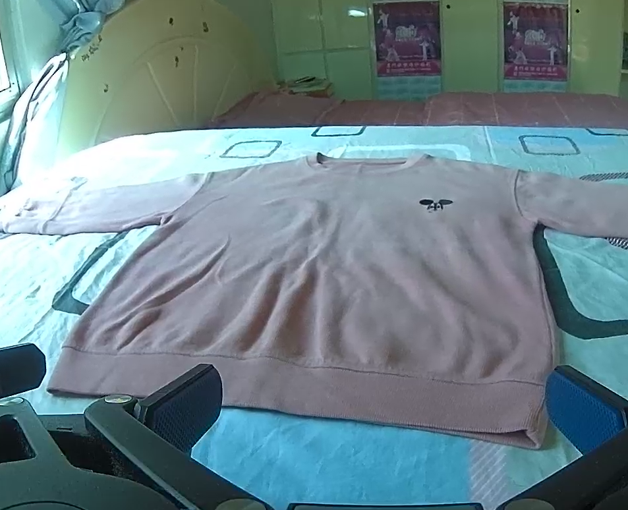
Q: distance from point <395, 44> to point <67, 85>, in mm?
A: I'd say 1948 millimetres.
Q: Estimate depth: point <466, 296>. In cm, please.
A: I'd say 44.5 centimetres.
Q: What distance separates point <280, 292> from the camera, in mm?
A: Somewhere near 488 millimetres.
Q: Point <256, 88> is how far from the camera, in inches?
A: Estimated at 98.1 inches.
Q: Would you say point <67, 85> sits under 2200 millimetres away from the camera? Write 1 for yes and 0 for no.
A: 1
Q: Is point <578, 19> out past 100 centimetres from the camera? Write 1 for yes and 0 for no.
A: 1
